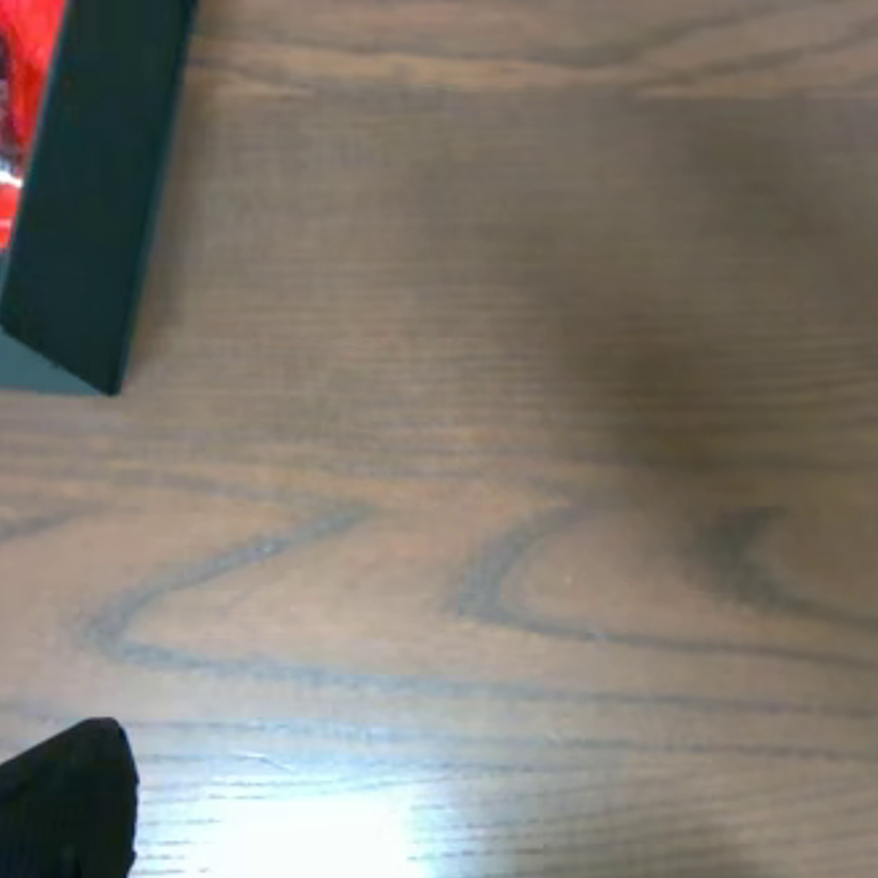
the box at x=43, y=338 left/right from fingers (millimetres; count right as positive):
-158
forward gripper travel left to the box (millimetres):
191
